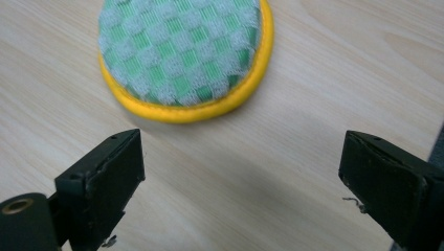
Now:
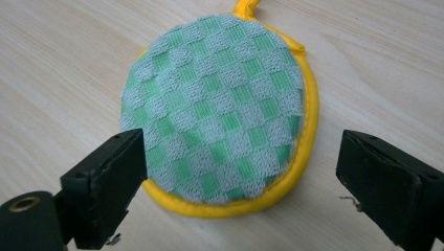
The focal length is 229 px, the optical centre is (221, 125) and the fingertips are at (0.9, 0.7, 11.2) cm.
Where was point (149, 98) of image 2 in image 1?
[125, 18]
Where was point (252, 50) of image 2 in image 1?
out of view
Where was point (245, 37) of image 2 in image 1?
out of view
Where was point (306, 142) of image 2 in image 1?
[262, 59]
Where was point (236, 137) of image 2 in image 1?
[203, 46]
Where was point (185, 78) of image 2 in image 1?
[158, 2]
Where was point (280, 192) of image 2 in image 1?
[241, 96]
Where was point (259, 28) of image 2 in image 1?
out of view
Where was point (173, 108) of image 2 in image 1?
[147, 25]
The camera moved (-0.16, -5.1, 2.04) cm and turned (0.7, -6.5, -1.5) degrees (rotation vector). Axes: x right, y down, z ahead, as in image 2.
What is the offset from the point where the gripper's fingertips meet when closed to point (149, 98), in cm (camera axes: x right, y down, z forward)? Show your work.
Same point in image 1: (125, 18)
Lens distortion: small
Corrected for the turn = (125, 18) rotated by (-0.7, 6.5, 1.5) degrees = (157, 23)
Parallax in y = 23 - 98 = -75 px
Pixels from centre = 23 - 125 = -102 px
Depth = (focal length * move down - pixels from centre * move ahead) / parallax = (229 * (-5.1) - (-102) * 2.04) / (-75) = (-1167.9 - (-208.08)) / (-75) = -959.82 / (-75) = 12.8 cm
Right of the camera = (x - centre x) * depth / focal length = (149 - 221) * 12.8 / 229 = -4.0 cm
Down from the camera = (y - centre y) * depth / focal length = (98 - 125) * 12.8 / 229 = -1.5 cm
Offset = (right, down, depth) - fingertips = (-4.0, -1.5, 12.8) - (0.9, 0.7, 11.2) = (-4.9, -2.2, 1.6) cm
Is that point where the fingertips would close? no
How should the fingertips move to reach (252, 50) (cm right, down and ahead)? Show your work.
Same point in image 1: out of view, so can't triangulate
Depth by eye: about 12.2 cm
Right of the camera = (x - centre x) * depth / focal length = (252 - 221) * 12.2 / 229 = 1.7 cm
Down from the camera = (y - centre y) * depth / focal length = (50 - 125) * 12.2 / 229 = -4.0 cm
Offset = (right, down, depth) - fingertips = (1.7, -4.0, 12.2) - (0.9, 0.7, 11.2) = (0.8, -4.7, 1.0) cm
Is that point where the fingertips would close? no
